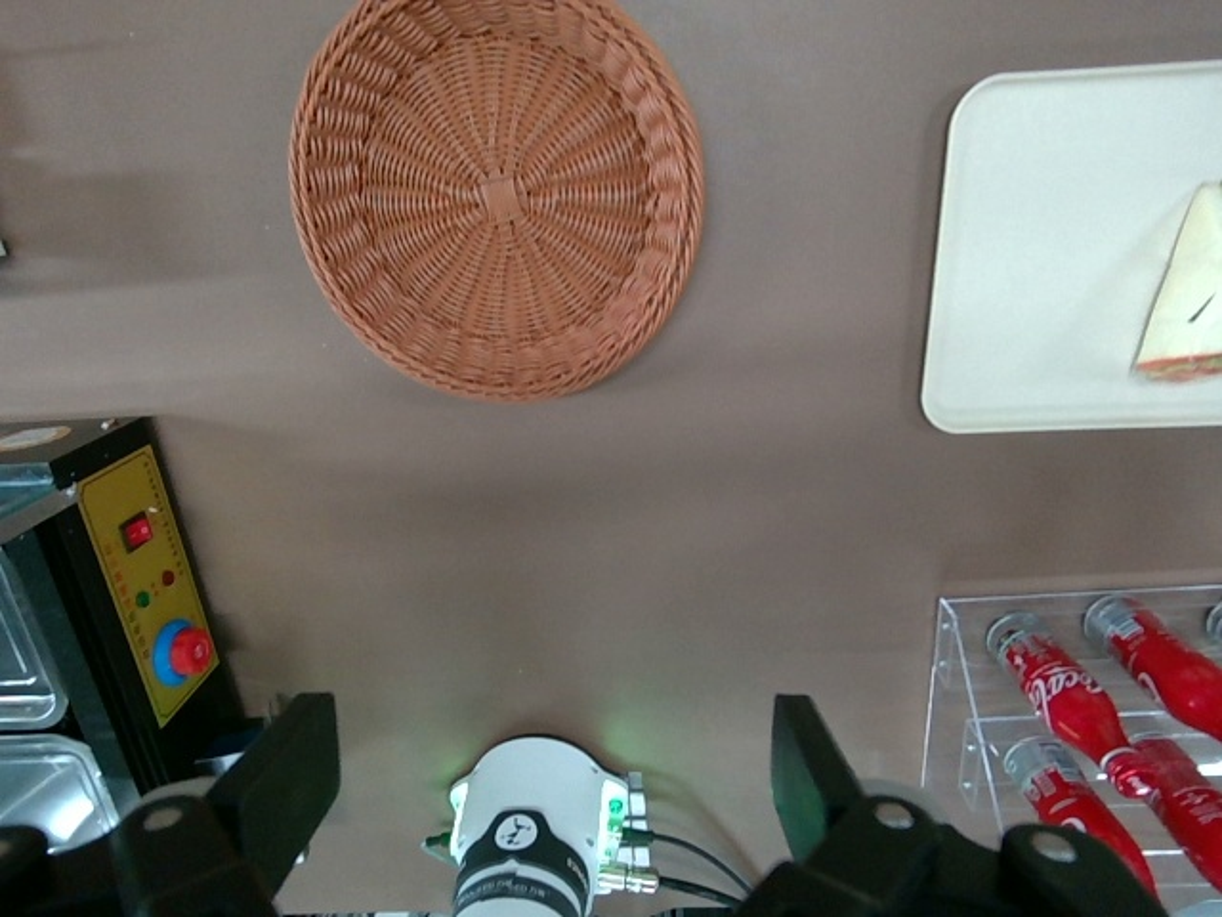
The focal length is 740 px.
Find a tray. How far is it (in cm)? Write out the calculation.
Position in the image: (1039, 228)
Opposite edges: (1071, 71), (1071, 430)
Span in the image = 430 - 71 = 359 px
True span ≈ 27.2 cm
Depth = focal length · true span / span in the image = 740 · 27.2 / 359 = 56.1 cm
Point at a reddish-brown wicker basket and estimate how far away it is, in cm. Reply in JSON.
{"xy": [497, 193], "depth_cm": 56.0}
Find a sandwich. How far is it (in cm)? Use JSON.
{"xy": [1188, 318], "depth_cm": 57.3}
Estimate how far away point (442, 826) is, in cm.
82.1
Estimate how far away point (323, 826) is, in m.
0.829
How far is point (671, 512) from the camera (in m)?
0.666
